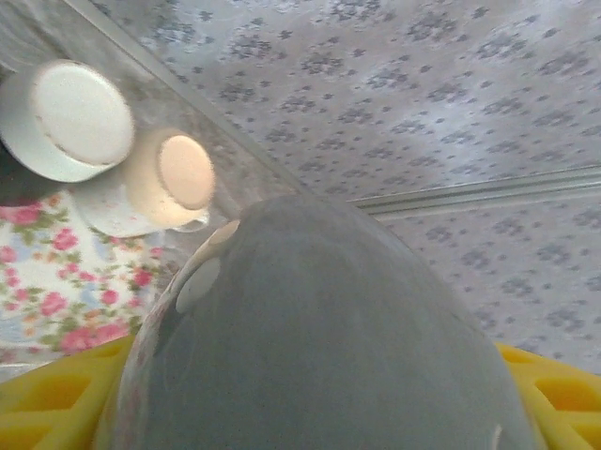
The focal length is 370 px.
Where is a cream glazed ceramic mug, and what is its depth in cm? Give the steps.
Location: (161, 189)
Edges: (74, 188), (214, 177)
Span in the image = sqrt((214 - 74)^2 + (188 - 177)^2) = 140 px
Actual span: about 11.9 cm
Depth = focal length * actual span / span in the image = 370 * 11.9 / 140 = 31.4 cm
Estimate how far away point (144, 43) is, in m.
0.425
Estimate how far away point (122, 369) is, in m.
0.075
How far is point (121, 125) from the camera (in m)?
0.252
